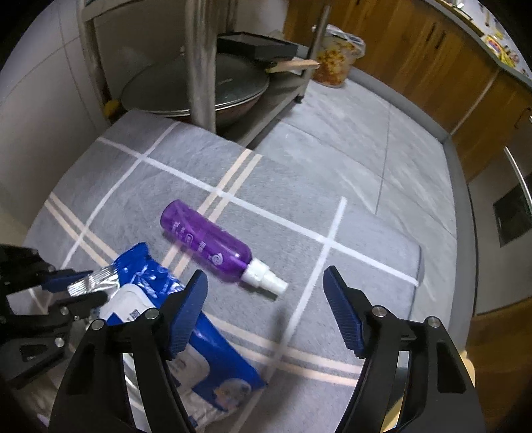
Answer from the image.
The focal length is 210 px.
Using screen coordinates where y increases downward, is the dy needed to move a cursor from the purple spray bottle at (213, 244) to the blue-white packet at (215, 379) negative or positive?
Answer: positive
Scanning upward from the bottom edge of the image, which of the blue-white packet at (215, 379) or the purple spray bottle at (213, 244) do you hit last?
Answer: the purple spray bottle
